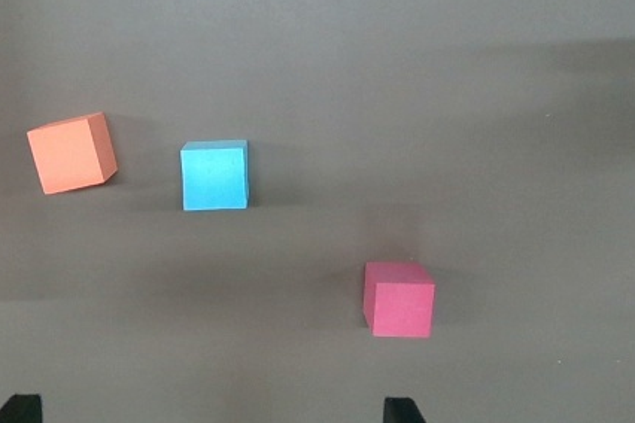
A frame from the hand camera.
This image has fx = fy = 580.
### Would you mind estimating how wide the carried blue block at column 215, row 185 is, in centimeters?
My estimate is 6.1 cm.

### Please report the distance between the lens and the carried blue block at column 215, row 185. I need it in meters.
Looks like 0.545 m.

